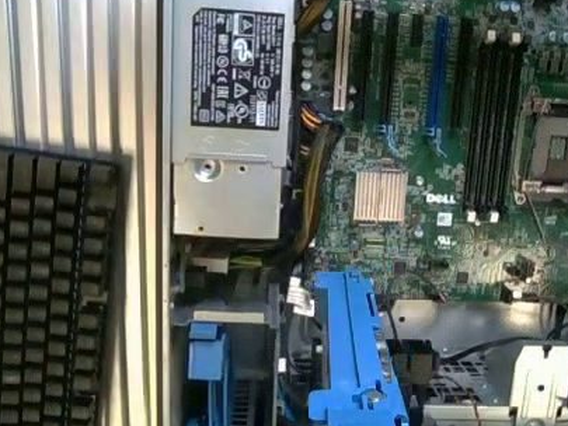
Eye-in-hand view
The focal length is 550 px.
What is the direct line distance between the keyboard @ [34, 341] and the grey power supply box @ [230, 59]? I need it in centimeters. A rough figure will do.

33

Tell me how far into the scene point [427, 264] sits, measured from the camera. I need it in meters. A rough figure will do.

0.50

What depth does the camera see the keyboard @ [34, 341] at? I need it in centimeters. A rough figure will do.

49

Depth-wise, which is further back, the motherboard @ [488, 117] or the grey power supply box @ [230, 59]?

motherboard

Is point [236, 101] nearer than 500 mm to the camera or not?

Yes

